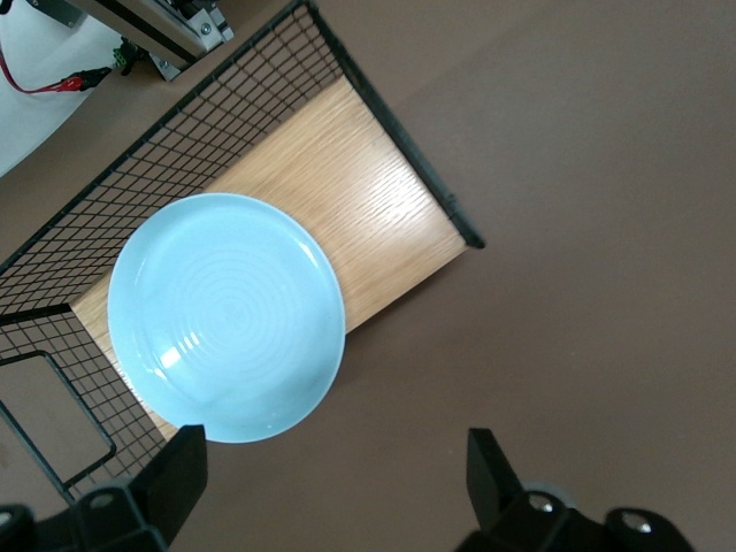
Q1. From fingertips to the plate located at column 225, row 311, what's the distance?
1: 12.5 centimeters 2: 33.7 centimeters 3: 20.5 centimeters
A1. 3

